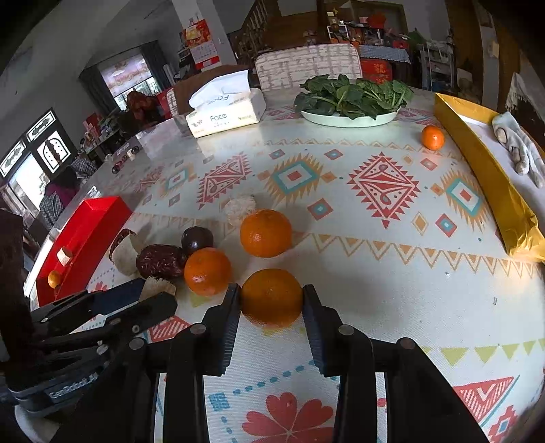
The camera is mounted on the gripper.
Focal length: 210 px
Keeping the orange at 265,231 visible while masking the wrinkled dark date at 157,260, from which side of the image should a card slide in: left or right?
left

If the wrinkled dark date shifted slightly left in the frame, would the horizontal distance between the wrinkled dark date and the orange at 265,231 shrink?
no

